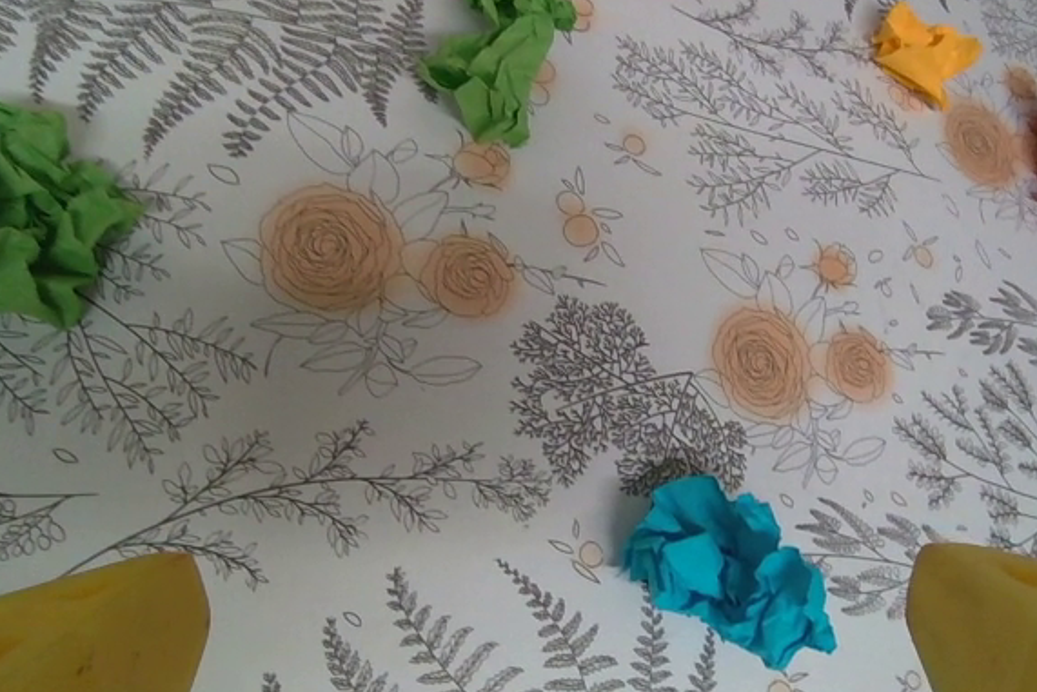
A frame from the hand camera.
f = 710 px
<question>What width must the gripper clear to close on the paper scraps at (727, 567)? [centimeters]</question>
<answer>3.7 centimeters</answer>
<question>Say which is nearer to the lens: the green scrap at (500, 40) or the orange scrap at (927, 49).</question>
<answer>the green scrap</answer>
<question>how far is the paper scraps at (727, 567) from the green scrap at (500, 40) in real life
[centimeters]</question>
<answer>16.7 centimeters</answer>
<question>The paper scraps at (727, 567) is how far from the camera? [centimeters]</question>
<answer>20.2 centimeters</answer>
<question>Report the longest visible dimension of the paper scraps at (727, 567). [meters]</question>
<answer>0.057 meters</answer>
